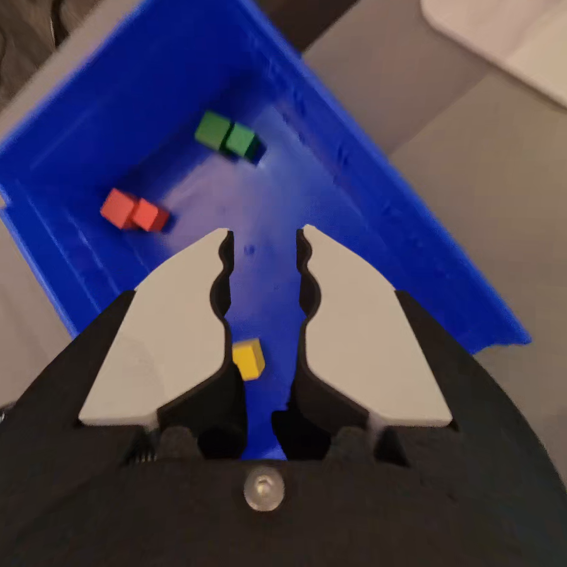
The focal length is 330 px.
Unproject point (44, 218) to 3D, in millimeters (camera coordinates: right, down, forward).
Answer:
(-179, -49, 236)

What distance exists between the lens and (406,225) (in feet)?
0.646

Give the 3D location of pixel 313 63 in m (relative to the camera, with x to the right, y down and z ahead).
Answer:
(0.025, -0.187, 0.270)

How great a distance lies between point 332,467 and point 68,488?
4.1 cm

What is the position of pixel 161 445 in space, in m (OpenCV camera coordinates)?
(-0.021, 0.027, 0.058)

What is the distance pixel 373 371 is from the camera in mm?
73

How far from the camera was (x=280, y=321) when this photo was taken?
28.9 cm

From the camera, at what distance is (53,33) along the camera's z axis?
1.074 m

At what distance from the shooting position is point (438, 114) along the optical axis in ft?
0.845

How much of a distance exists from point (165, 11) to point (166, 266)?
0.197 metres

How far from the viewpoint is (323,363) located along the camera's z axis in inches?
2.92

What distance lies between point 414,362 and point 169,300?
2.41 inches

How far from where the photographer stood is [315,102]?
0.187 m

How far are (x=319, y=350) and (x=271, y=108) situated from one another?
0.853ft

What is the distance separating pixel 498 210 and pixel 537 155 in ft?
0.155

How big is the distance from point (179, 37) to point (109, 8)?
159 mm

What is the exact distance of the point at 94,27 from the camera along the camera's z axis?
0.300 meters

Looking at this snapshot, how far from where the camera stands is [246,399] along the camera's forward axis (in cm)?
30.1
